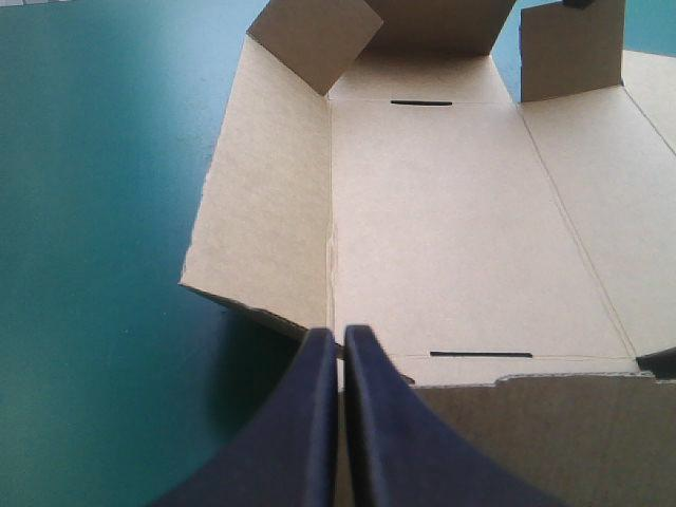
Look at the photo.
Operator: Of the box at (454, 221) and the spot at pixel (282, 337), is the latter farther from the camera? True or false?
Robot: false
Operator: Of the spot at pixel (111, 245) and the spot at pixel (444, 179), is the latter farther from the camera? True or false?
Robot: true
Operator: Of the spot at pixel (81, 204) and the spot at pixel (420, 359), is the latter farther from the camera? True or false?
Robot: false
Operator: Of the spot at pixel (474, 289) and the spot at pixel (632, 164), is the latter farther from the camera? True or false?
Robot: true
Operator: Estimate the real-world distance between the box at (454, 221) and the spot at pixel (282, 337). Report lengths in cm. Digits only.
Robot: 16.2
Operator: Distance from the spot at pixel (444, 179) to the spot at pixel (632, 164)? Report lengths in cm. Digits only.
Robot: 16.6
